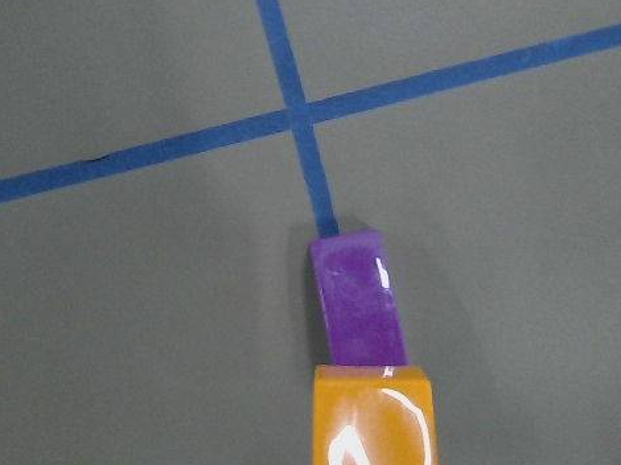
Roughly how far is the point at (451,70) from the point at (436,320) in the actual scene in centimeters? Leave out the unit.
11.8
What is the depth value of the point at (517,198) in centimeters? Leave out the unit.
28.6
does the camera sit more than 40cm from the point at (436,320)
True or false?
false
